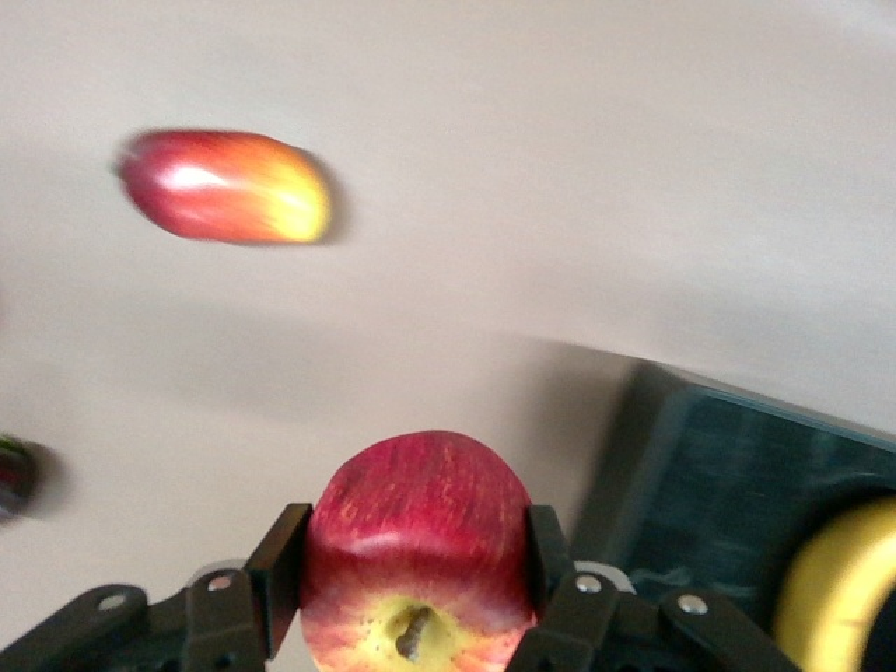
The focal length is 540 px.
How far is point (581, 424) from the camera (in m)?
0.373
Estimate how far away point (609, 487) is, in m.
0.334
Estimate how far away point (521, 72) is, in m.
0.328
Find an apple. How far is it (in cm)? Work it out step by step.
Position in the image: (415, 553)
Edge pixels: (304, 551), (528, 551)
Span in the image = 528 − 304 = 224 px
True span ≈ 5.7 cm
Distance from the camera = focal length × true span / span in the image = 540 × 5.7 / 224 = 13.7 cm
